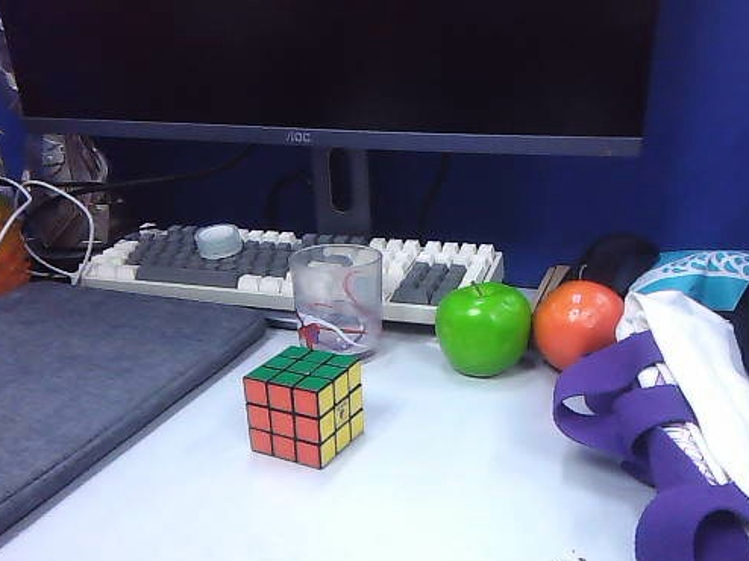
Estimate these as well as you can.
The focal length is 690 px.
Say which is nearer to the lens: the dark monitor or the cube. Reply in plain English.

That would be the cube.

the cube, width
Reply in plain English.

Close to 3.1 inches.

